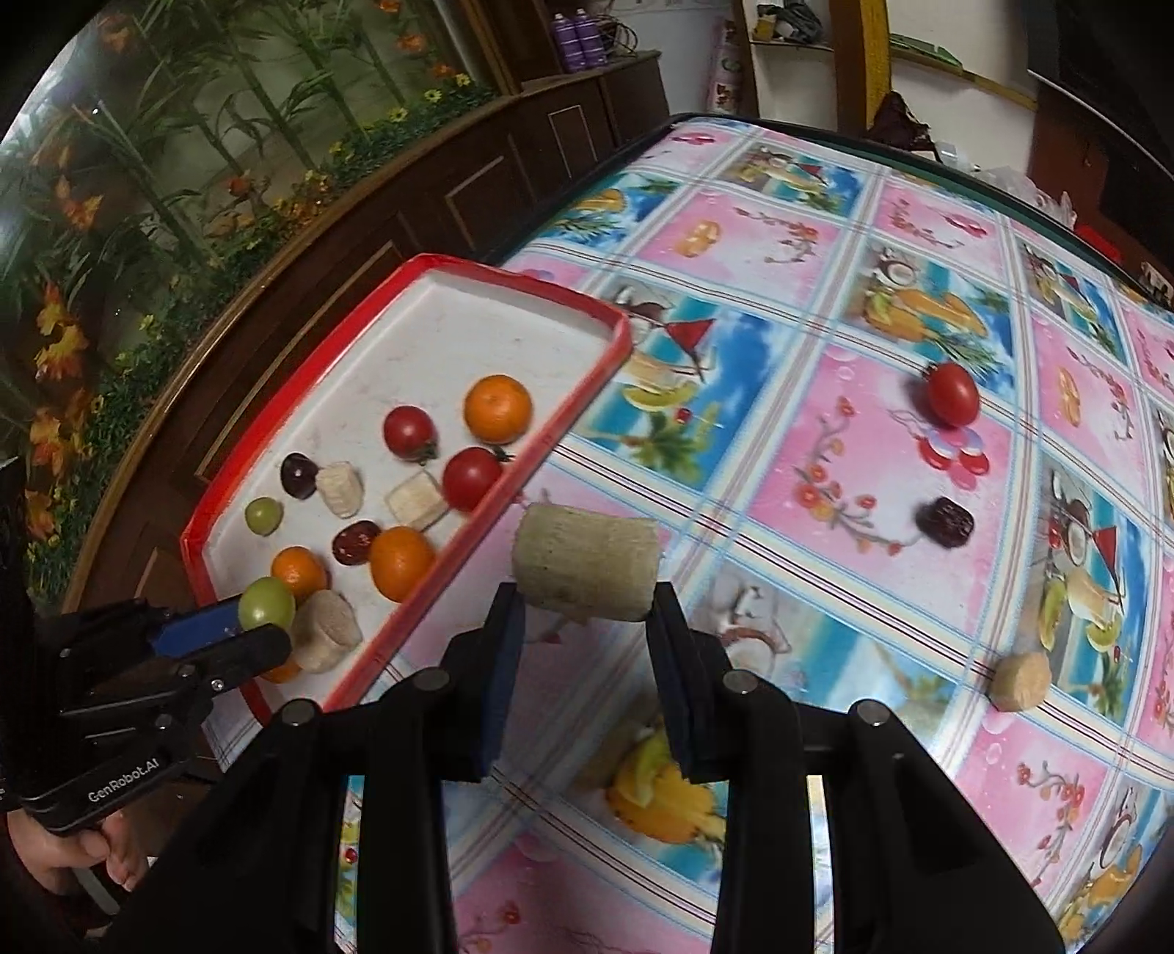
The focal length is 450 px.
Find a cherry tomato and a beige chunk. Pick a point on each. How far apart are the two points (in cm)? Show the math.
Cherry tomato: pixel (952, 392), depth ≈ 16.4 cm
Beige chunk: pixel (580, 564), depth ≈ 11.1 cm
Difference across the image ≈ 19.4 cm
Depth difference = 16.4 − 11.1 = 5.3 cm
Straight-line distance = √(difference across the image² + depth difference²) = √(19.4² + 5.3²) = 20.1 cm
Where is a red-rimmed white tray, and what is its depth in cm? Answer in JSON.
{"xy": [446, 323], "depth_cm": 30.0}
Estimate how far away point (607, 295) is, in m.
0.284
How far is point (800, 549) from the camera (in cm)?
17.7
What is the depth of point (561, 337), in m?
0.269
